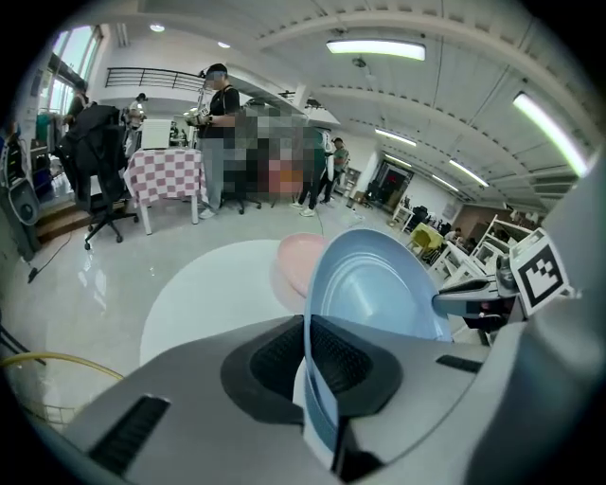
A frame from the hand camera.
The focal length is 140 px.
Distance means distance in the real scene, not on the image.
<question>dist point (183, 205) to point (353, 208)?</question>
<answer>4.13 m</answer>
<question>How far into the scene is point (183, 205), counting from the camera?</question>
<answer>1.51 m</answer>
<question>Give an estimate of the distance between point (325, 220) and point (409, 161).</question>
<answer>4.87 m</answer>
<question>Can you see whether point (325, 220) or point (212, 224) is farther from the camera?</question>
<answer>point (325, 220)</answer>
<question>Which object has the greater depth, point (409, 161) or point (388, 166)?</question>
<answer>point (388, 166)</answer>
